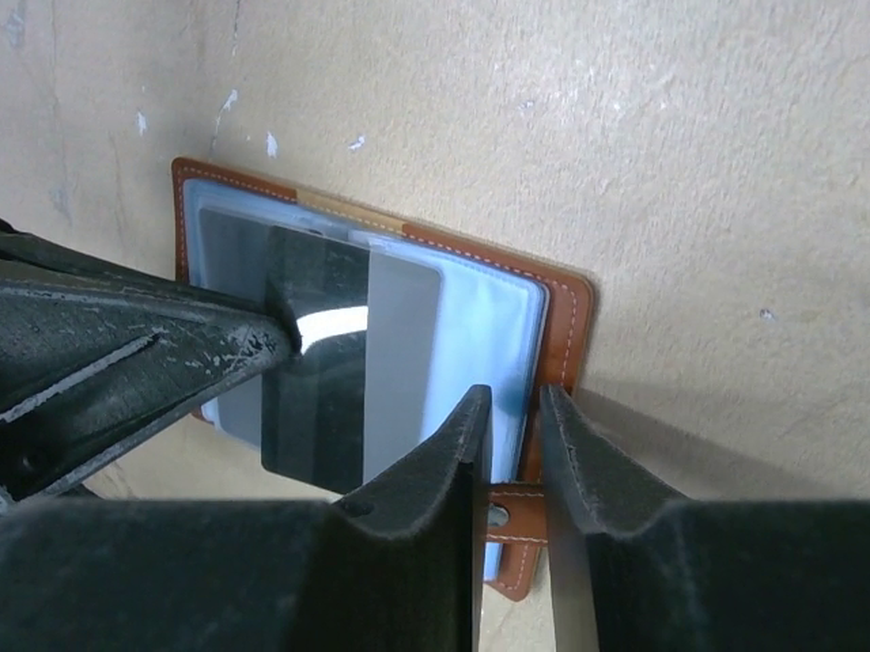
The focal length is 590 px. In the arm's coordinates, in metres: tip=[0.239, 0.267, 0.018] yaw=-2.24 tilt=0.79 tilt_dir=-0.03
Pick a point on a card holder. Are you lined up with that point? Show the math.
Card holder: at (568, 288)
Spot straight below the gripper: (523, 391)
Gap right in the image: about 0.010 m
Gap up in the image: about 0.027 m
Image right, in the arm's axes = (cos(yaw), sin(yaw)) = (cos(-2.24), sin(-2.24)) = (-0.620, -0.784)
Image up, in the arm's axes = (-sin(yaw), cos(yaw)) = (0.784, -0.620)
Move = gap right * image right + gap up * image up = 0.010 * (-0.620, -0.784) + 0.027 * (0.784, -0.620) = (0.015, -0.025) m
Goal = tip + move = (0.239, 0.267) + (0.015, -0.025) = (0.254, 0.242) m
Distance to move = sqrt(0.015^2 + (-0.025)^2) = 0.029 m
Lined up (within 0.02 m)? 0.029 >= 0.02, so no
